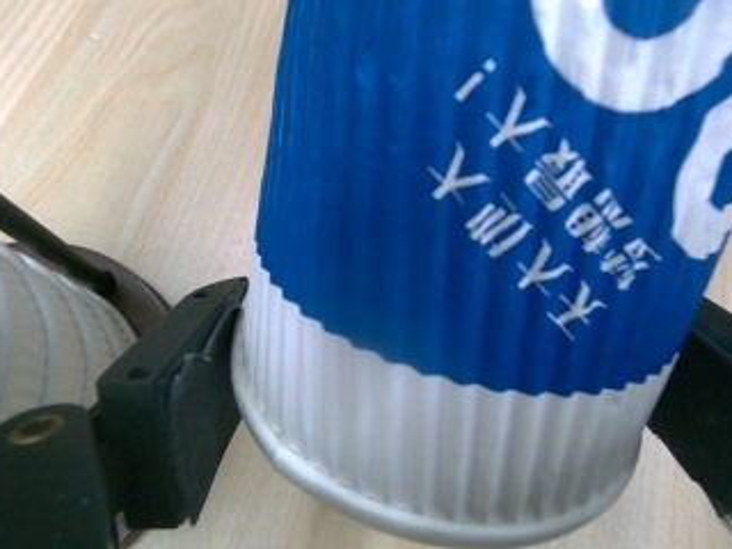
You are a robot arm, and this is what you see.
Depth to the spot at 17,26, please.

20.9 cm

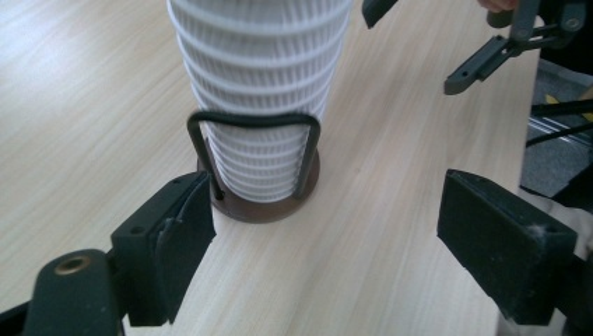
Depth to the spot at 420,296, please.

24.4 cm

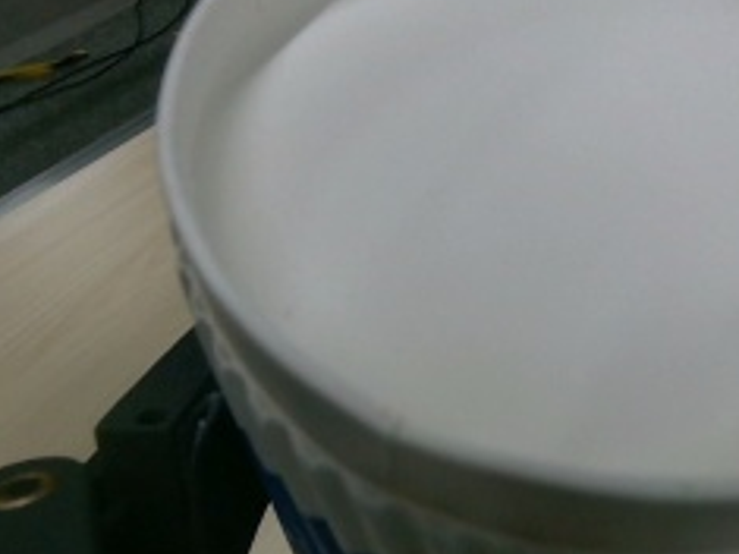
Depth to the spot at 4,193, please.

146.6 cm

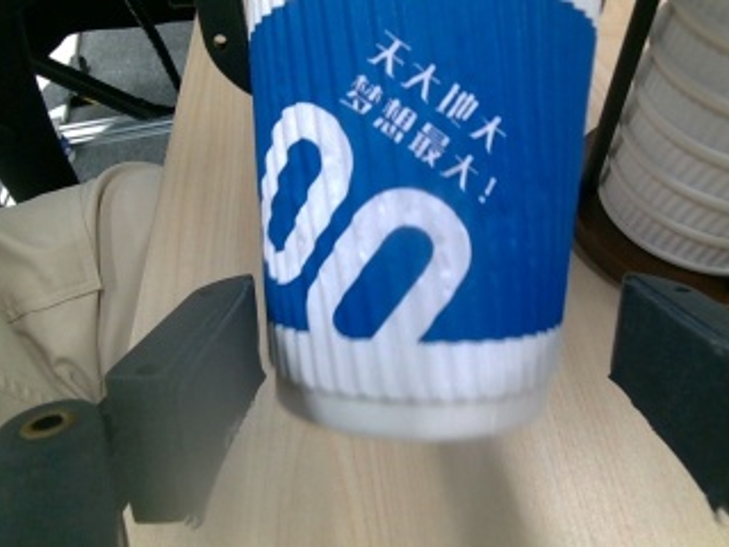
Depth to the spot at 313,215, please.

8.1 cm

